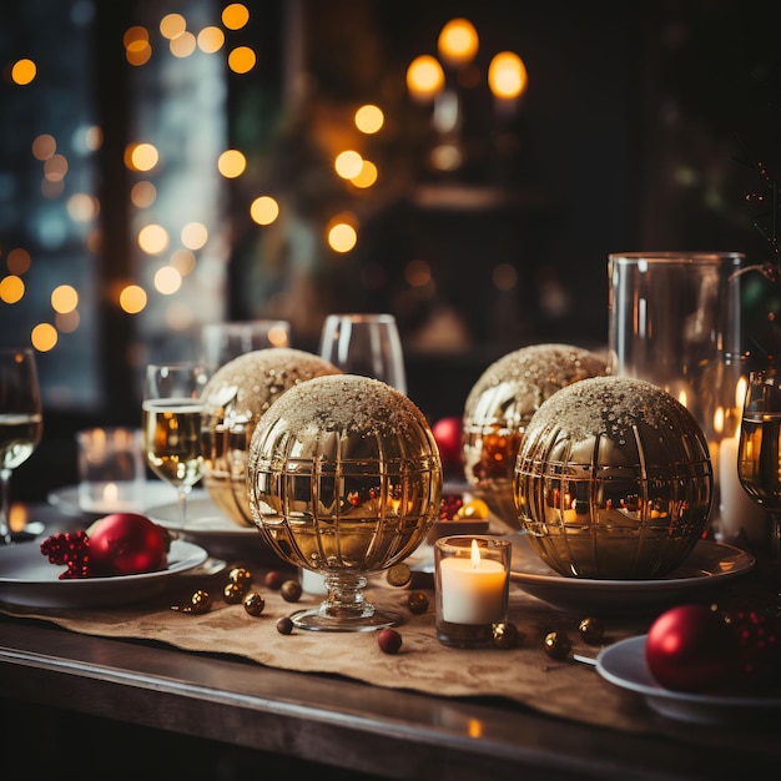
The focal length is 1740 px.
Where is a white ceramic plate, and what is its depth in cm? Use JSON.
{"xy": [626, 593], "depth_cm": 133.0}
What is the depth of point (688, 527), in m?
1.347
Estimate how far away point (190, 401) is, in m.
1.620
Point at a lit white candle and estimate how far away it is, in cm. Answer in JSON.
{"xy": [736, 498], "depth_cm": 156.0}
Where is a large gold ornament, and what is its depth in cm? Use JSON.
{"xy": [344, 487], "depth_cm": 133.5}
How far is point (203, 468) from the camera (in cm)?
158.9
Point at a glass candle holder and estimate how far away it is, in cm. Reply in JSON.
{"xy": [470, 588], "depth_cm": 128.8}
